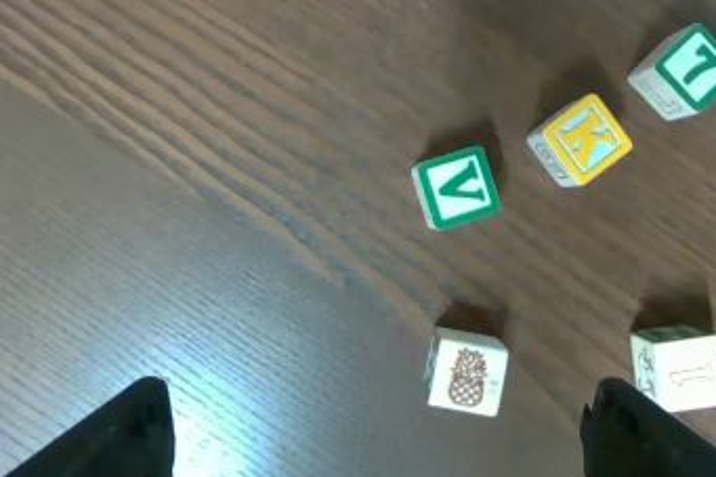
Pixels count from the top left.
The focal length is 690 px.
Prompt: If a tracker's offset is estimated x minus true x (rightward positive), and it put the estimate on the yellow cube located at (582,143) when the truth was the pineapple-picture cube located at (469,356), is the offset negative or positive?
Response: positive

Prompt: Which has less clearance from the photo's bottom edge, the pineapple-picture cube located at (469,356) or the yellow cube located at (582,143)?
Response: the pineapple-picture cube

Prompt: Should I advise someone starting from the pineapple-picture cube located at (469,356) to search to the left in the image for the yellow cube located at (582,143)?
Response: no

